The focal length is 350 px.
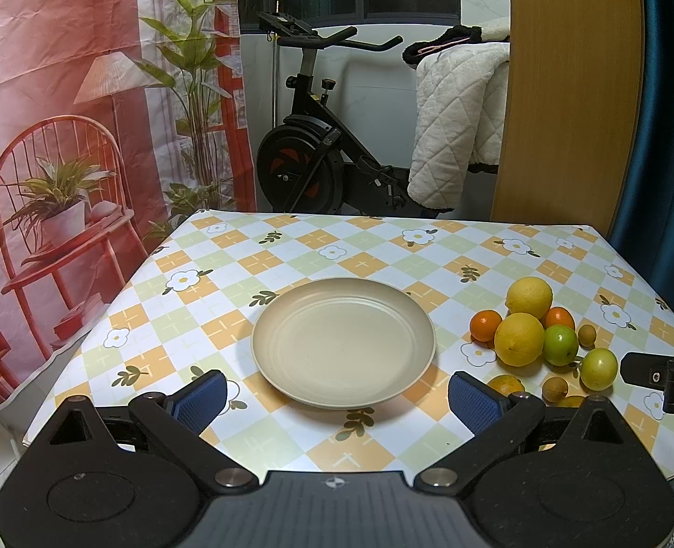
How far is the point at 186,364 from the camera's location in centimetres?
36.4

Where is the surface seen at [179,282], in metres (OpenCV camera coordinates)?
(-0.240, 0.011, 0.498)

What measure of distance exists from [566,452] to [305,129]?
4.683 ft

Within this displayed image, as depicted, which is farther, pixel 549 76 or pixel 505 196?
pixel 505 196

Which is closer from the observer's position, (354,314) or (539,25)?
(354,314)

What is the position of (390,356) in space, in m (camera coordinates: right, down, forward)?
(0.057, 0.088, 0.365)

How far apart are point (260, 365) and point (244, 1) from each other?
72.58 inches

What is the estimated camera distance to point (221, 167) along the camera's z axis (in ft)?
3.722

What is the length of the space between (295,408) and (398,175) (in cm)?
98.9

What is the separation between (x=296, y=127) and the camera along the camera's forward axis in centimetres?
134.5

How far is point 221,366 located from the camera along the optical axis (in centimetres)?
36.3

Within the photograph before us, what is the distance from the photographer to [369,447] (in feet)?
0.921

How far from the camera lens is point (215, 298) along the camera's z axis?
46.5 cm

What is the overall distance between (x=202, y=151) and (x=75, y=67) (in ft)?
1.750

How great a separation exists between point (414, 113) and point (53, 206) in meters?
1.362

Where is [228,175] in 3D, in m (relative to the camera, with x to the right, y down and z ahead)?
(-0.386, -0.352, 1.171)

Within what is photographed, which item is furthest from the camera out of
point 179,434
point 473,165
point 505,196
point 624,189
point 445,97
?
point 473,165

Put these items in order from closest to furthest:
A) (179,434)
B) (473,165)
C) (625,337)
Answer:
(179,434)
(625,337)
(473,165)

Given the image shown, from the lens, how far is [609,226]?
0.641 m

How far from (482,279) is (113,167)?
3.109ft

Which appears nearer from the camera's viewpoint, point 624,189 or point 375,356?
point 375,356

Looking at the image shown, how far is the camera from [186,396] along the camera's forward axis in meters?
0.104

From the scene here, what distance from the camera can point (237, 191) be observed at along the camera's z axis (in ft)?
4.035
